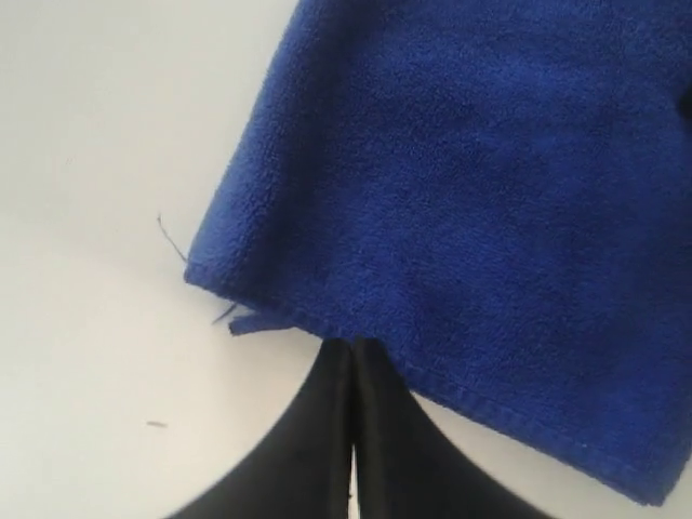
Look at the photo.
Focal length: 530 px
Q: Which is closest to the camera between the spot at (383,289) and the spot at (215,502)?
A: The spot at (215,502)
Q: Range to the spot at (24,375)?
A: 190 mm
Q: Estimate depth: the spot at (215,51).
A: 197 mm
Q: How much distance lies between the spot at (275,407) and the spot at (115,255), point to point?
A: 78 mm
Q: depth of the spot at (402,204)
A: 175 mm
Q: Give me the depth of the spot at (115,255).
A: 192 mm
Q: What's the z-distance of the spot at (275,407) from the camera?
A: 185 mm
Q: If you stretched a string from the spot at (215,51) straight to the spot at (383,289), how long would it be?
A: 108 mm
